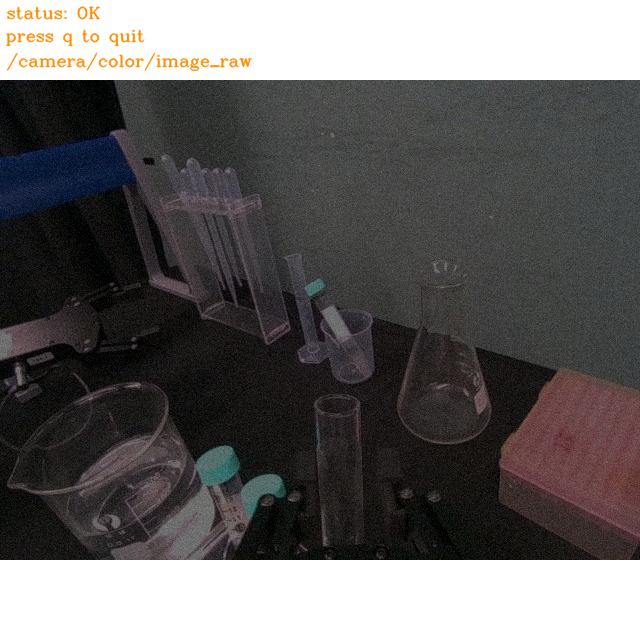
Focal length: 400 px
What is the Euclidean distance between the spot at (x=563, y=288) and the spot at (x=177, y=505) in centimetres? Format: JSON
{"answer_cm": 61.4}
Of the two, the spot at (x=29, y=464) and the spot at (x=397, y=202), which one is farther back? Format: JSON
{"answer": "spot at (x=397, y=202)"}
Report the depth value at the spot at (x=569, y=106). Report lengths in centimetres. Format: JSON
{"answer_cm": 49.9}
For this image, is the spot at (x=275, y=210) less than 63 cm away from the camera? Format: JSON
{"answer": false}
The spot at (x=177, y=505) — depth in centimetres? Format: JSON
{"answer_cm": 26.8}
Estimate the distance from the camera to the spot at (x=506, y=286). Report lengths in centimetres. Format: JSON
{"answer_cm": 67.5}
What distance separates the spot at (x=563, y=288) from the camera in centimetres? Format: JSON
{"answer_cm": 61.2}
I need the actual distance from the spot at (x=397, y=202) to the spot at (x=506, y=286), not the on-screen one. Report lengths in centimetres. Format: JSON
{"answer_cm": 25.0}
